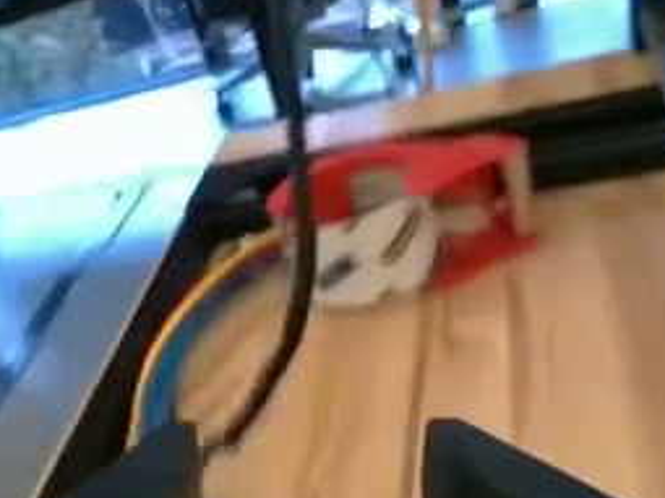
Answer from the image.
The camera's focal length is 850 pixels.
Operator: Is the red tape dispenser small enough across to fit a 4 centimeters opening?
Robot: No
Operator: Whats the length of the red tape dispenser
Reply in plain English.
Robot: The longest side of the red tape dispenser is approximately 11.2 centimeters.
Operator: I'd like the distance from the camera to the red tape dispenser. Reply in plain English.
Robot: From where the picture was taken, the red tape dispenser is about 42.8 centimeters away.
